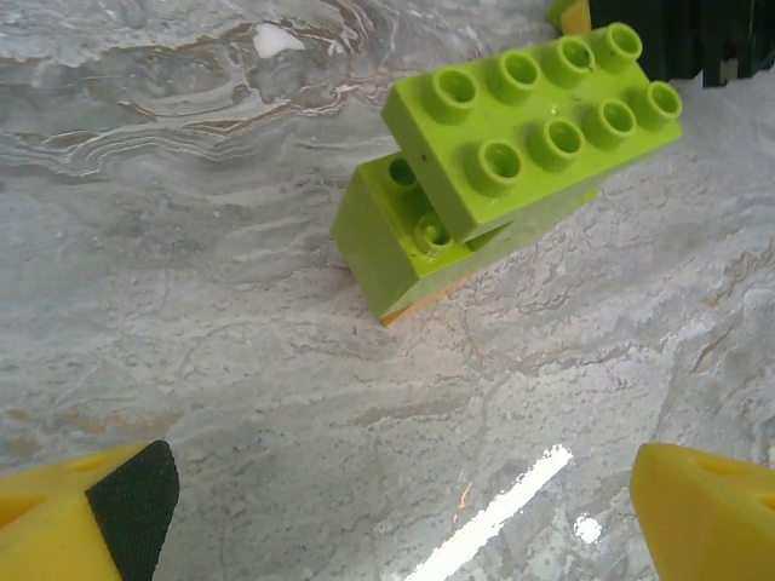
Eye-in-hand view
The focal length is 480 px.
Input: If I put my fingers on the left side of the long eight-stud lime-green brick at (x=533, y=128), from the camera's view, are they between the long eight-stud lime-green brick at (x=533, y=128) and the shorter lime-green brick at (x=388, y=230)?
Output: Yes
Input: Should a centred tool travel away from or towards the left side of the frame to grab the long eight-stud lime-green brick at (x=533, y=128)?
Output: Away from
